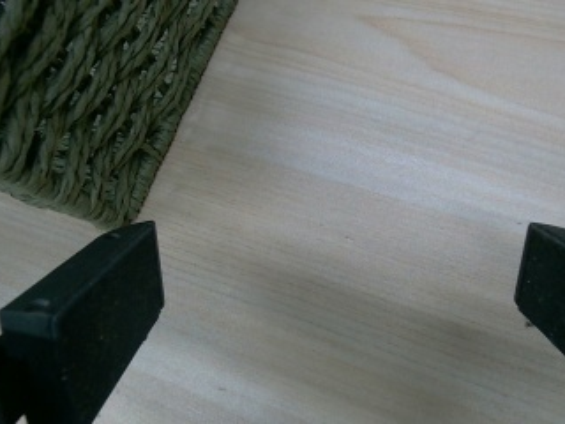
Prompt: Measured from the camera, is pixel (195,76) farther than pixel (71,278)? Yes or no?
Response: Yes

Prompt: Please report the distance between the lens and pixel (232,163).
Response: 142 mm

Prompt: Of pixel (50,156) and pixel (348,207), which has the smaller depth?
Response: Pixel (50,156)

Prompt: Could you estimate how far pixel (384,52) is from the camera?
Response: 145 mm

Prompt: how far between pixel (71,278) and pixel (195,76)
Response: 105 mm

Prompt: Is pixel (281,71) less than 320 mm out from the lens? Yes or no?
Response: Yes

